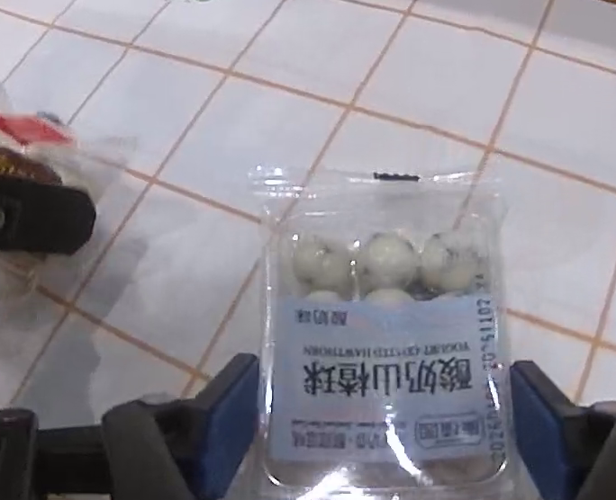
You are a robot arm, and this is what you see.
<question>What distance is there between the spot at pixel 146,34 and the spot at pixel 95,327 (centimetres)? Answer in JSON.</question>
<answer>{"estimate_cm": 12.2}</answer>
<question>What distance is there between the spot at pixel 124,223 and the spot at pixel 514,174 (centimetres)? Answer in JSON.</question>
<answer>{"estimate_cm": 12.2}</answer>
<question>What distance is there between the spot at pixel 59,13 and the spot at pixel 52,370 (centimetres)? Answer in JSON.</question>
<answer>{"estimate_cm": 16.4}</answer>
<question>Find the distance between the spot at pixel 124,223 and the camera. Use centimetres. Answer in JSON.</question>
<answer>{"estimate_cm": 21.0}</answer>
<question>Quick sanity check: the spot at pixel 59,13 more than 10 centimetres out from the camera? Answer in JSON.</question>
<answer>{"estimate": true}</answer>
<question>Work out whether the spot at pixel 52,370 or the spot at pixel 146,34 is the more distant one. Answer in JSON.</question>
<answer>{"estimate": "spot at pixel 146,34"}</answer>
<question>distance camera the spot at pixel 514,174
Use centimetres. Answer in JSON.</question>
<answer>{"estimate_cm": 19.5}</answer>
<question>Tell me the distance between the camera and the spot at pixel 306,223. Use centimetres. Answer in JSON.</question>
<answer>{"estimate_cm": 19.1}</answer>
